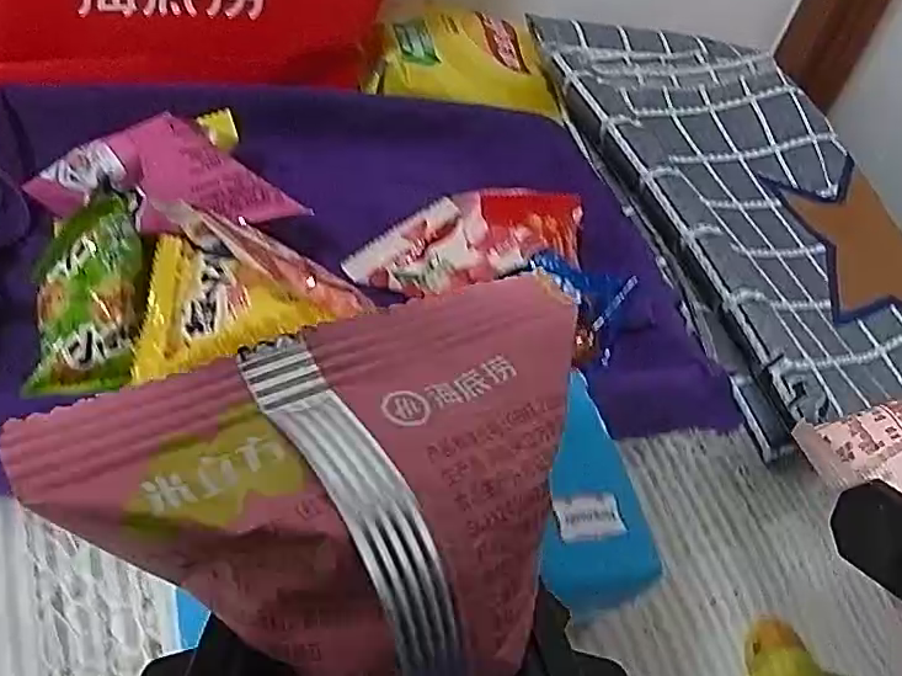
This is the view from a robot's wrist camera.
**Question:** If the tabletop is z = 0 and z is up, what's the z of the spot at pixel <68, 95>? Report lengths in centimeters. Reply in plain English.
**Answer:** Its height is 3.5 cm.

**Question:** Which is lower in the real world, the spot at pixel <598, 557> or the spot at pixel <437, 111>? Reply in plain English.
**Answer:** The spot at pixel <437, 111> is lower.

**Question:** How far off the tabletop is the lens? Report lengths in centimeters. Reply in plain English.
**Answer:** It's 24.4 cm up.

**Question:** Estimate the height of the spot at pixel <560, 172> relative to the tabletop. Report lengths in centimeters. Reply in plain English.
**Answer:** Its height is 2.9 cm.

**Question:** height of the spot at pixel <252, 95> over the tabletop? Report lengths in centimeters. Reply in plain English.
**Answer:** It's 3.5 cm up.

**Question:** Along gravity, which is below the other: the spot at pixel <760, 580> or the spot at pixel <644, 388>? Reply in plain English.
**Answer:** It's the spot at pixel <760, 580>.

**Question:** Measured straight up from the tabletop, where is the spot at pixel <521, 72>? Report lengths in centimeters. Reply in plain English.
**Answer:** Its height is 4.1 cm.

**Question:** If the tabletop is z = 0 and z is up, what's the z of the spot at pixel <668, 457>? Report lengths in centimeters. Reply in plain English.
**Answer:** It's 0.0 cm up.

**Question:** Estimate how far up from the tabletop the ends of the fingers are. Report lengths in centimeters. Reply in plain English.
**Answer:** The tips are 12.3 cm up.

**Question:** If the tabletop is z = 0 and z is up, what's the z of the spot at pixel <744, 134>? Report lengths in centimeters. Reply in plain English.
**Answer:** Its height is 4.9 cm.

